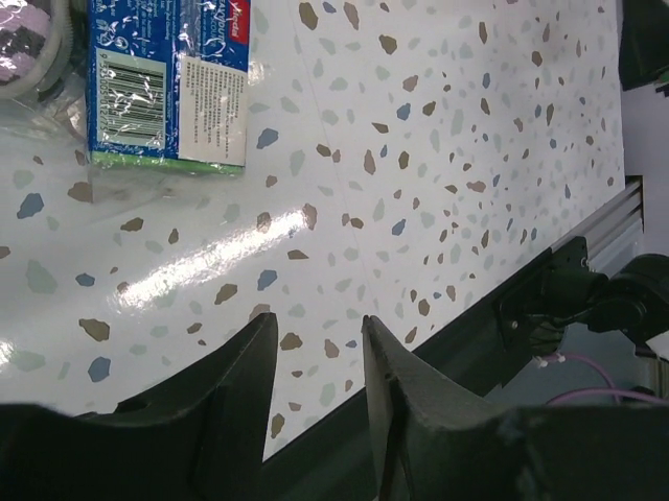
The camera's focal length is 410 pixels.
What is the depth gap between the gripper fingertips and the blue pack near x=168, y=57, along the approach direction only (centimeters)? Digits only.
11.5
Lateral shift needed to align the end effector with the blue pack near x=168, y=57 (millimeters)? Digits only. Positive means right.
-72
